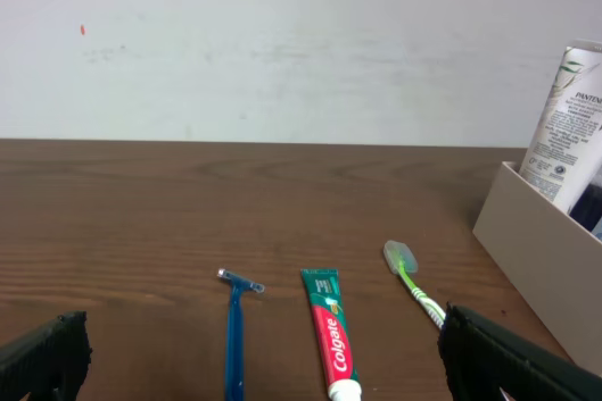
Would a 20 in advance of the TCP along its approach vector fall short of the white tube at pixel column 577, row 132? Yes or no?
no

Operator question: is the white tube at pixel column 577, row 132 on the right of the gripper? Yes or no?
yes

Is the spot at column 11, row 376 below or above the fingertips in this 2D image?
below

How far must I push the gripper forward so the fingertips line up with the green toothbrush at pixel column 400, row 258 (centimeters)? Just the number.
23.2

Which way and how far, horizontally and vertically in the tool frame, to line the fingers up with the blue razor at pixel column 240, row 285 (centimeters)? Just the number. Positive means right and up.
(-1.4, -14.9)

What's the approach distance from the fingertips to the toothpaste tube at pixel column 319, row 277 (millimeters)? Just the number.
203

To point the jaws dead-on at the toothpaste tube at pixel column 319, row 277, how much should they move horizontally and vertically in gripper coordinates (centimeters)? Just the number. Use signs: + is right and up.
(5.8, -14.5)

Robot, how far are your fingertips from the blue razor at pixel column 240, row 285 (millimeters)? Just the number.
248

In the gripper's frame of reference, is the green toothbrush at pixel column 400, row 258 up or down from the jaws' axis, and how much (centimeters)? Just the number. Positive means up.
-14.4

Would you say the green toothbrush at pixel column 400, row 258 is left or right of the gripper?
right

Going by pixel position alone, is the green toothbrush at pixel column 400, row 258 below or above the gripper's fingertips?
above

